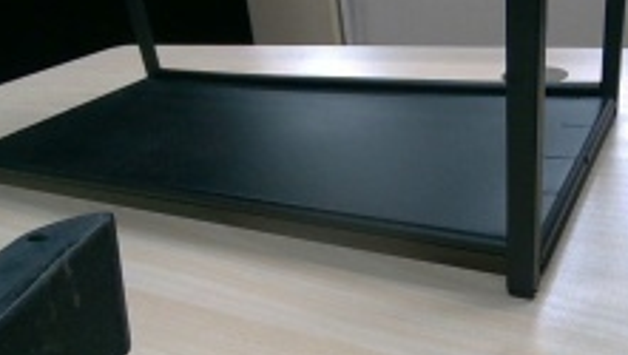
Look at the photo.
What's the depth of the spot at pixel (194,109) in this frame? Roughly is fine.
Depth: 0.30 metres.
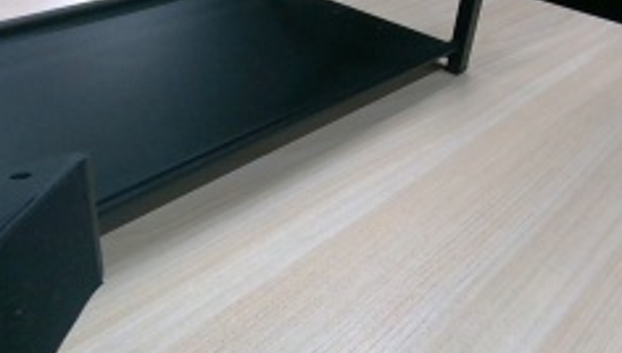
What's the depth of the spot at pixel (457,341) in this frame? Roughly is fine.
Depth: 0.19 metres.
